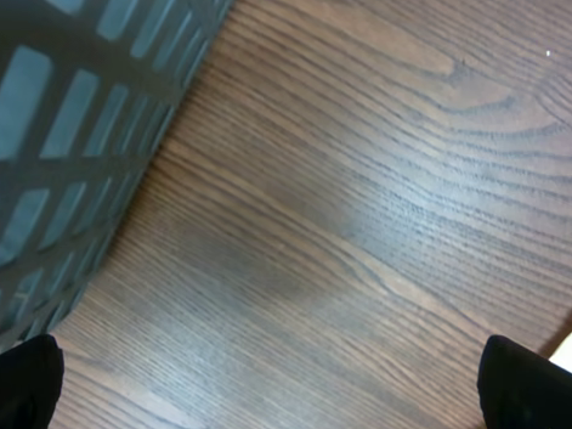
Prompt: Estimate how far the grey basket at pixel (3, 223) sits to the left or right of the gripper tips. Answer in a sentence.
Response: Relative to the jaws, the side-to-side position of the grey basket is 7.2 centimeters to the left.

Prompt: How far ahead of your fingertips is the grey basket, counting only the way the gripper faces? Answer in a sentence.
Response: The approach-axis offset between the TCP and the grey basket is 2.6 centimeters.

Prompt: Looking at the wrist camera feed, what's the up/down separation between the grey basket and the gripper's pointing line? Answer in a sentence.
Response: In the eye-in-hand camera, the up/down gap between the gripper's aim and the grey basket is 2.3 centimeters up.

